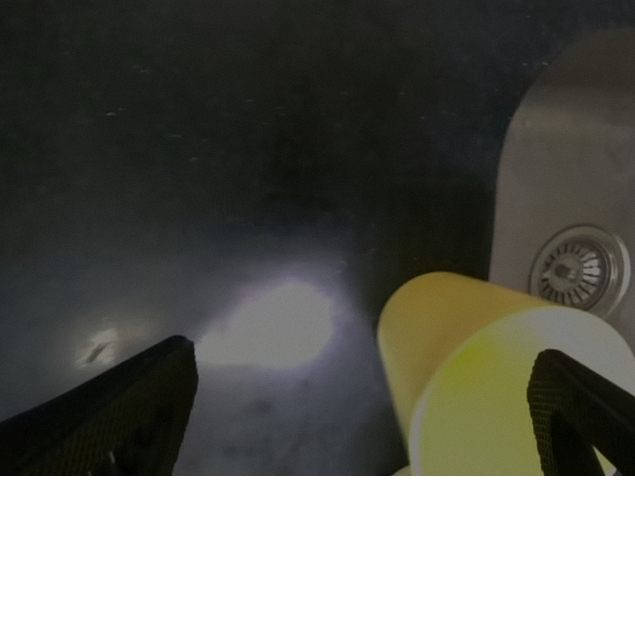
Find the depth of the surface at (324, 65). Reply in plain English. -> It's about 18.5 cm away.
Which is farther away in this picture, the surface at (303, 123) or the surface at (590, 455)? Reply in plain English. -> I think the surface at (303, 123).
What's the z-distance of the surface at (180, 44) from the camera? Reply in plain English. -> Roughly 17.3 cm from the viewpoint.
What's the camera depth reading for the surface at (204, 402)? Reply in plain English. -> Roughly 19.4 cm from the viewpoint.
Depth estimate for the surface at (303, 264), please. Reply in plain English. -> It's roughly 19.4 cm from the lens.
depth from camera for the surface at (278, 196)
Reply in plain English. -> Depth: 18.8 cm.
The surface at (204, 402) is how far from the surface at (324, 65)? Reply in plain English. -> Estimated: 15.8 cm.
